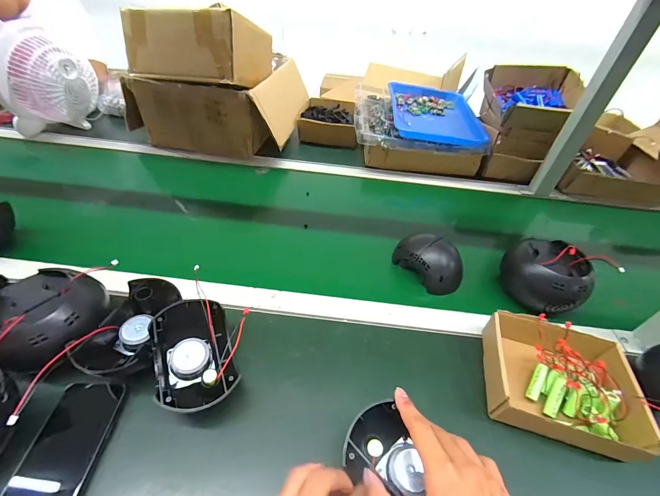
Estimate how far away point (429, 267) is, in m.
0.53
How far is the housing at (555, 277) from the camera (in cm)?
51.5
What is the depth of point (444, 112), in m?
0.88
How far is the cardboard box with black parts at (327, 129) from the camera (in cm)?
97.3
